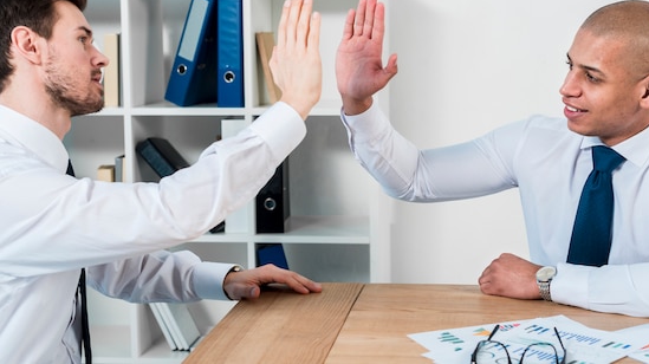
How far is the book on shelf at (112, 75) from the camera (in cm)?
313.9
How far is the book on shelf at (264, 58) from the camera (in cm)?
311.5
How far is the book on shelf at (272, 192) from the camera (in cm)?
316.0
